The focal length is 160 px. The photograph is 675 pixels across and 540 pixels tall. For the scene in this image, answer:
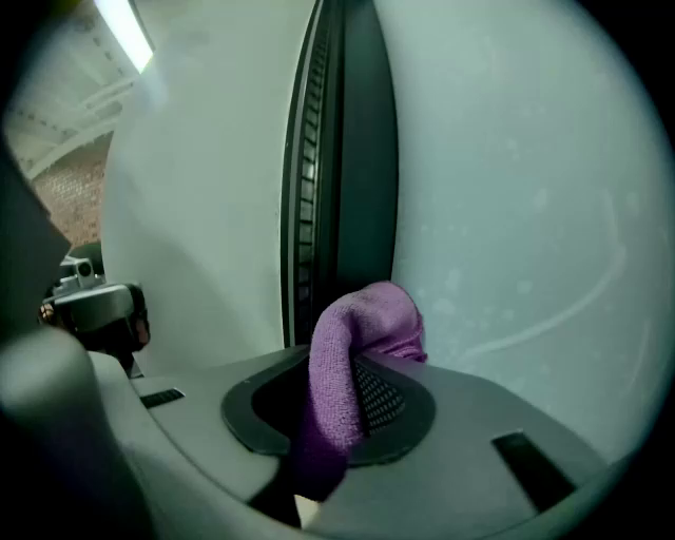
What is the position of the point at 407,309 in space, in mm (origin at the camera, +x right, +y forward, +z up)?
(54, 115, -32)

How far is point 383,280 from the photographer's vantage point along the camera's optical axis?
134mm

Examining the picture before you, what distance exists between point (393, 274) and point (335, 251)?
0.057m

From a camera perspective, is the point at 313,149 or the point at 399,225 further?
the point at 399,225

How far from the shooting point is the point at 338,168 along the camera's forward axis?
0.342 feet

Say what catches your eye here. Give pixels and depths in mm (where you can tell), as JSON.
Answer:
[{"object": "glass", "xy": [526, 211]}, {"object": "purple cloth", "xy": [357, 335], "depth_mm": 99}]

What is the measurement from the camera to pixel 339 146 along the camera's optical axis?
10.2cm

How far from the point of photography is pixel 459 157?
7.1 cm

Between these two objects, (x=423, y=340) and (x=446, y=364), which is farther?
(x=423, y=340)

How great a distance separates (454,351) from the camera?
0.080 metres

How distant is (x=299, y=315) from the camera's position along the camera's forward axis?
118mm

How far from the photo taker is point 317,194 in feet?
0.342

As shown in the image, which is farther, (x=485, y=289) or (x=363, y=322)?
(x=363, y=322)

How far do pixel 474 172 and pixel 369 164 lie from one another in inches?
3.01

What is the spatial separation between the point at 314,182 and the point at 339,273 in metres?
0.068

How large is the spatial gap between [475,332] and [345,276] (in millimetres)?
92

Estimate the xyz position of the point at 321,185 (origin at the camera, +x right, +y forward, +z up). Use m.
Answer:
(-0.012, 0.103, 0.059)

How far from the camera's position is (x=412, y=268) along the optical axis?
116 mm
